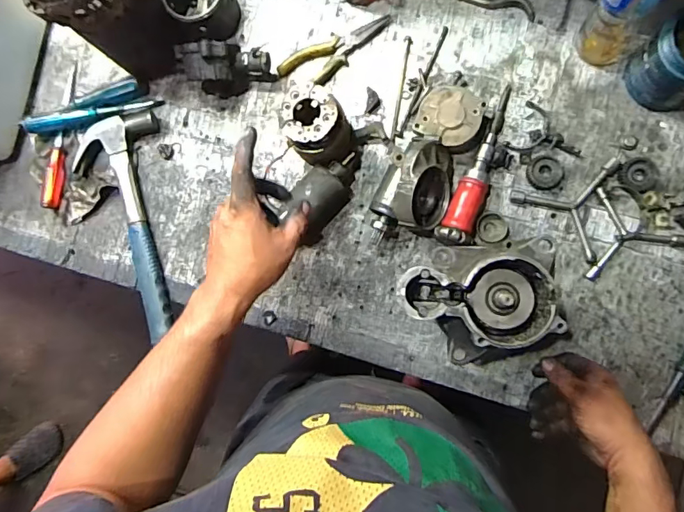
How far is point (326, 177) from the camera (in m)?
0.553
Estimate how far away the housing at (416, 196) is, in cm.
59.5
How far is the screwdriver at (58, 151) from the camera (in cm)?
69.2
